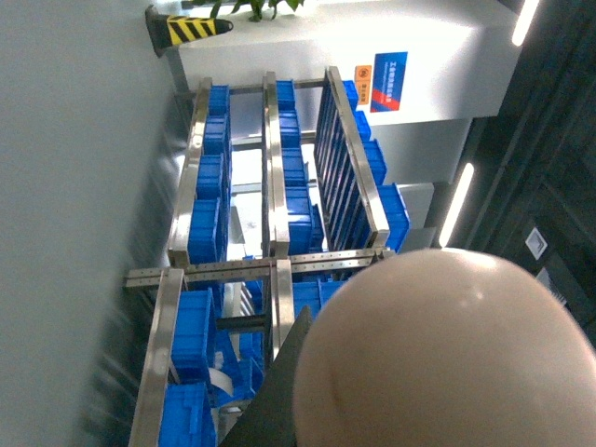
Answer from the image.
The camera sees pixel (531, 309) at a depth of 7.1 cm.
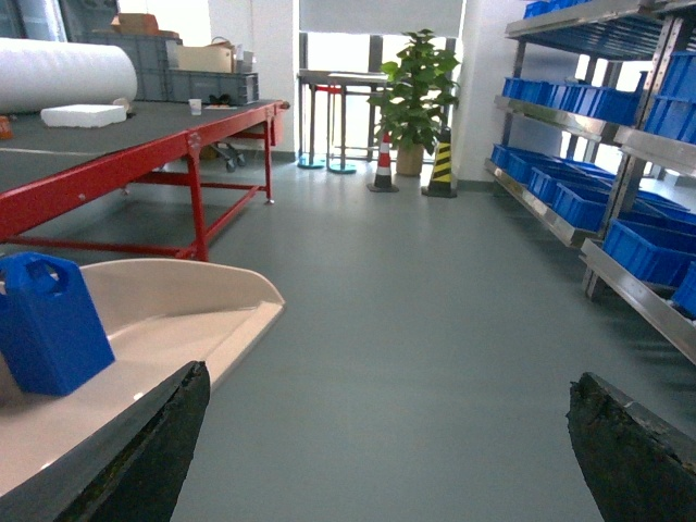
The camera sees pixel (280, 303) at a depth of 35.9 cm.
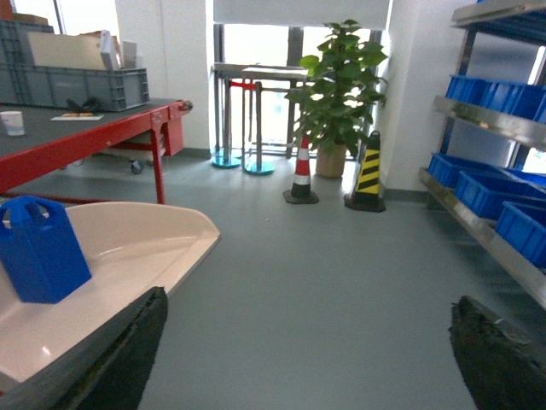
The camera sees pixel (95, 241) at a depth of 36.4 cm.
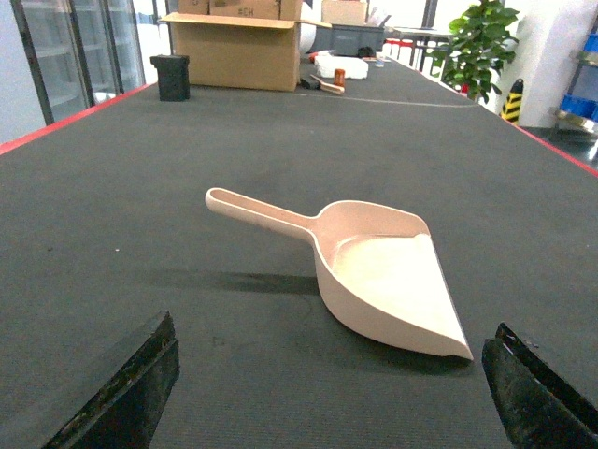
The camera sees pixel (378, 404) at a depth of 29.7 cm.
